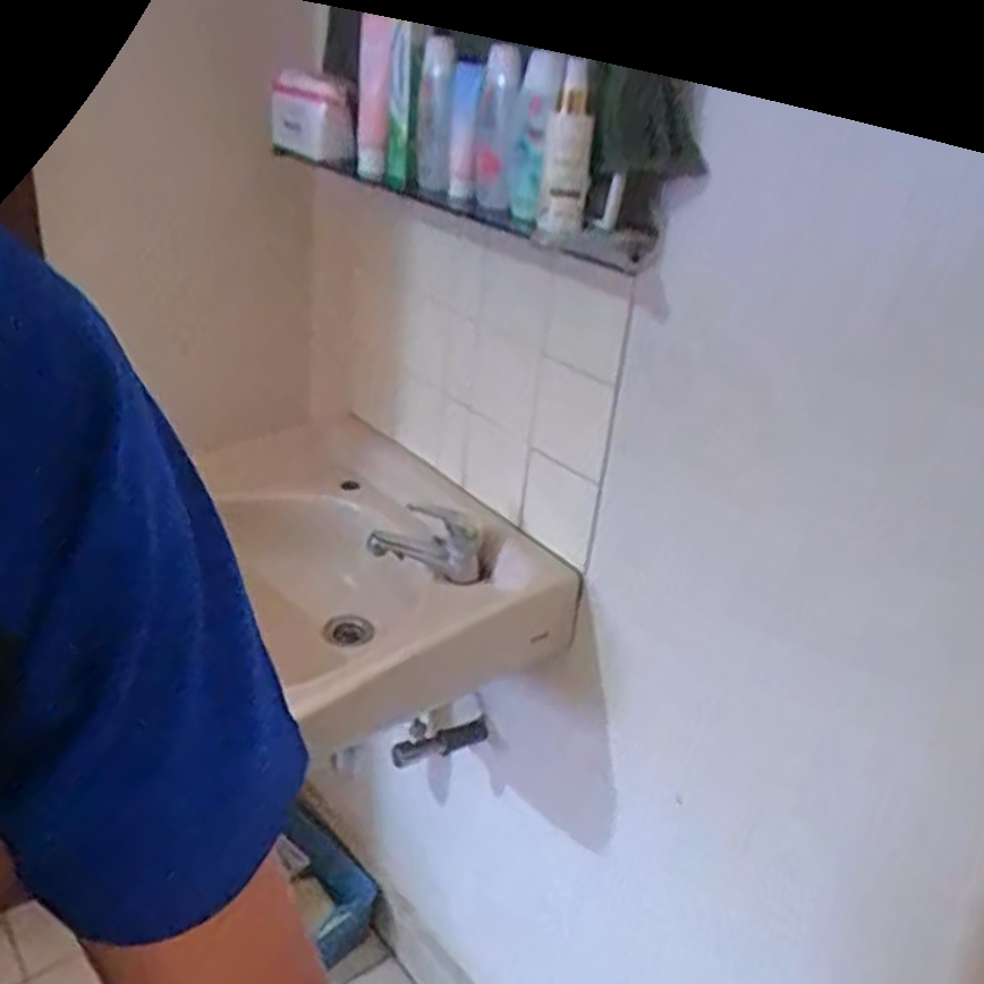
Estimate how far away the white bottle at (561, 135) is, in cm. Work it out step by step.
Edges: (579, 57), (559, 236)
Actual size ~ 14.9 cm
Size in pixels = sqrt((579 - 559)**2 + (236 - 57)**2) = 180 px
Focal length ~ 880 px
Depth = focal length * actual size / size in pixels = 880 * 14.9 / 180 = 72.8 cm
